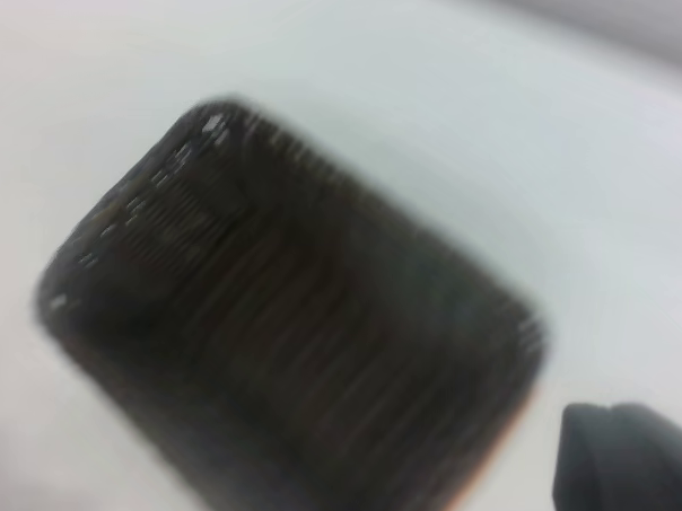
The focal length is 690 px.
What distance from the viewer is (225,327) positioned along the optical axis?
556mm

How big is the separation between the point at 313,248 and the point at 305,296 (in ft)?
0.130

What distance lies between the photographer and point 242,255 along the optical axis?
57.4cm

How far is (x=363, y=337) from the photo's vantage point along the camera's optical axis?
0.530m

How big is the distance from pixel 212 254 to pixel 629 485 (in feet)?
1.649

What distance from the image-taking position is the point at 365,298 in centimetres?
53.9

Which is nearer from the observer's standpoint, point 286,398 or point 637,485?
point 637,485

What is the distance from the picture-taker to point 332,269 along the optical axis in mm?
552

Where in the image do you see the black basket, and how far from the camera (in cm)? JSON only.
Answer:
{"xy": [287, 329], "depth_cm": 54.5}

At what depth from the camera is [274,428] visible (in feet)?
1.705

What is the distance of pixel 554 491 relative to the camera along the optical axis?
0.485m

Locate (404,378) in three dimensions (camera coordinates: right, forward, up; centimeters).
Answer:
(4.8, 51.2, -9.2)

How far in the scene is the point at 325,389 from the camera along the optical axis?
522 millimetres

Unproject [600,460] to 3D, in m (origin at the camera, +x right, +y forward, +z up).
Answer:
(0.038, 0.102, -0.031)

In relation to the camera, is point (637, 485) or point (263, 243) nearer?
point (637, 485)

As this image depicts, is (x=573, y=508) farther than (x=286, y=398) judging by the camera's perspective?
No

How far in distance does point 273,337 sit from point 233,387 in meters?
0.050

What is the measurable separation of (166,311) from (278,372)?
11.3 cm
